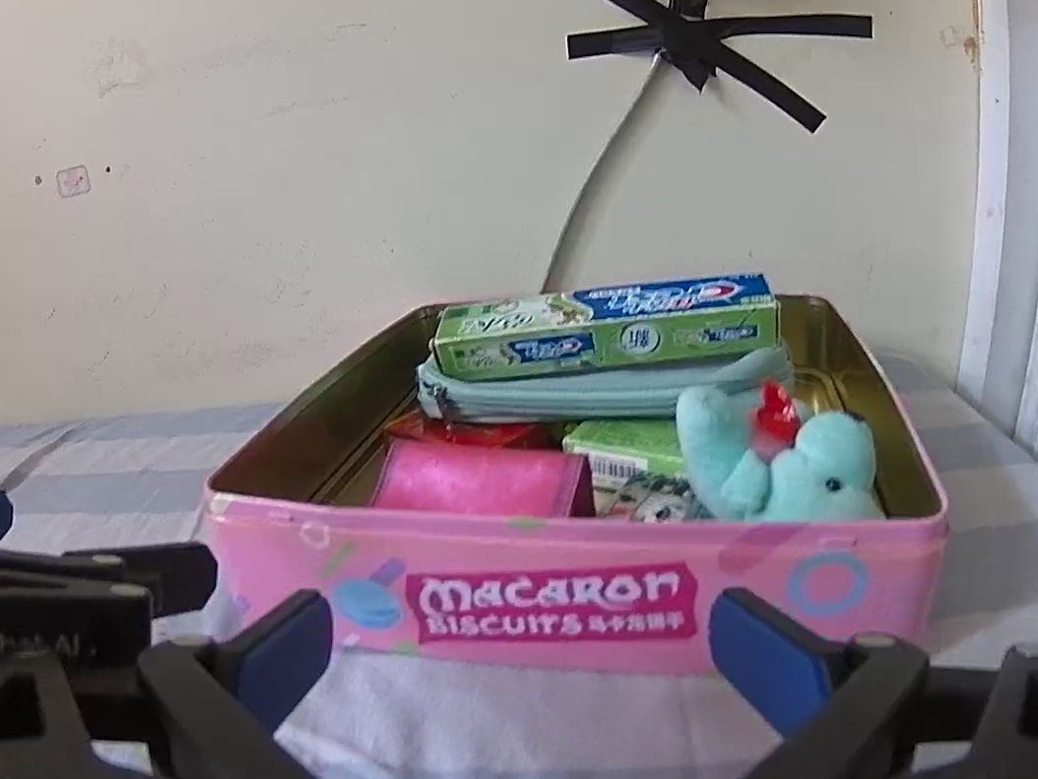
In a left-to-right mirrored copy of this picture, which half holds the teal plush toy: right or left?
Left.
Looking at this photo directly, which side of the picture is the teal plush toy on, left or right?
Right.
